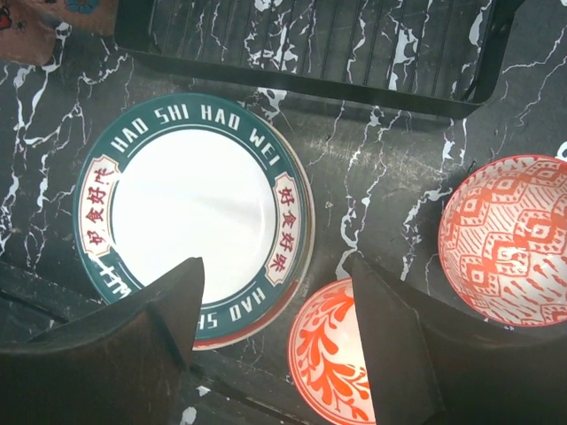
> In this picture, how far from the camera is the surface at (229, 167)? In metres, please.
Around 0.318 m
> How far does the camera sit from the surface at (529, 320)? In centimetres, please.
Around 26.3 cm
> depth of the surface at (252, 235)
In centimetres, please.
Around 31.6 cm
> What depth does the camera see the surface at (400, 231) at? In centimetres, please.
Around 32.8 cm
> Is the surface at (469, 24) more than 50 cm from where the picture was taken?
No
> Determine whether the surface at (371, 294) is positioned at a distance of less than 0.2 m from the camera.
Yes
